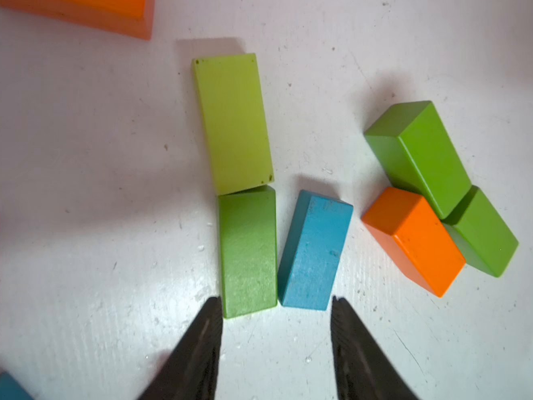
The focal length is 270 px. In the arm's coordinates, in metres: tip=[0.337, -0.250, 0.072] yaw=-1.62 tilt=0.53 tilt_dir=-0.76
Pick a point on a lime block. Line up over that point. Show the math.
Lime block: pixel (233, 123)
Where the gripper would land: (242, 259)
Gap right in the picture ≈ -0.004 m
Gap up in the picture ≈ 0.064 m
Picture right, in the arm's axes = (cos(yaw), sin(yaw)) = (cos(-1.62), sin(-1.62)) = (-0.049, -0.999)
Picture up, in the arm's axes = (-sin(yaw), cos(yaw)) = (0.999, -0.049)
Move = gap right * picture right + gap up * picture up = -0.004 * (-0.049, -0.999) + 0.064 * (0.999, -0.049) = (0.064, 0.001) m
New position = tip + move = (0.337, -0.250) + (0.064, 0.001) = (0.401, -0.249) m
Length of the move = sqrt(0.064^2 + 0.001^2) = 0.064 m
Already lined up (within 0.02 m)? 0.064 >= 0.02, so no
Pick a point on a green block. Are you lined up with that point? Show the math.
Green block: pixel (248, 251)
Where the gripper would land: (242, 259)
Gap right in the picture ≈ 0.004 m
Gap up in the picture ≈ 0.003 m
Picture right, in the arm's axes = (cos(yaw), sin(yaw)) = (cos(-1.62), sin(-1.62)) = (-0.049, -0.999)
Picture up, in the arm's axes = (-sin(yaw), cos(yaw)) = (0.999, -0.049)
Move = gap right * picture right + gap up * picture up = 0.004 * (-0.049, -0.999) + 0.003 * (0.999, -0.049) = (0.003, -0.004) m
New position = tip + move = (0.337, -0.250) + (0.003, -0.004) = (0.340, -0.254) m
Length of the move = sqrt(0.003^2 + (-0.004)^2) = 0.005 m
Lined up (within 0.02 m)? 0.005 < 0.02, so yes
